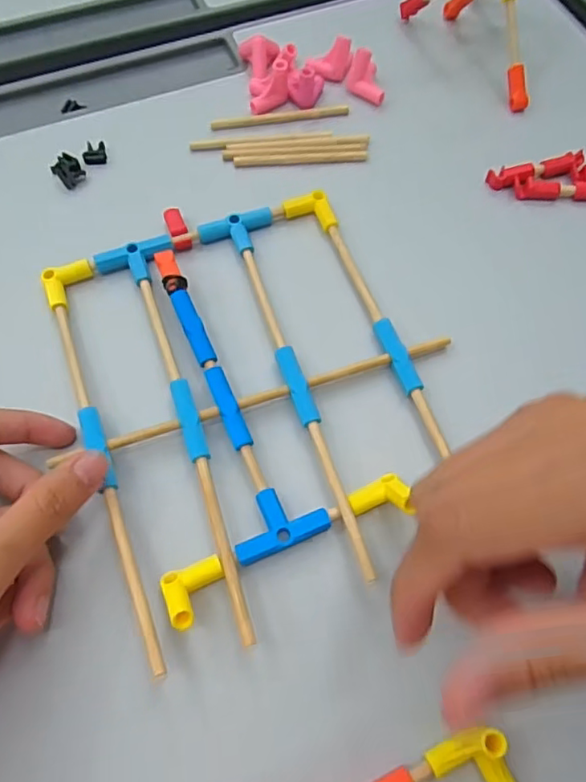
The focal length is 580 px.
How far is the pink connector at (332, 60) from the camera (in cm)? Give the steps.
Edges: (311, 69), (350, 39)
Physical size ≈ 3.1 cm
Size in pixels = √((350 - 311)² + (69 - 39)²) = 49 px
Distance from the camera = focal length · physical size / size in pixels = 580 · 3.1 / 49 = 36.7 cm
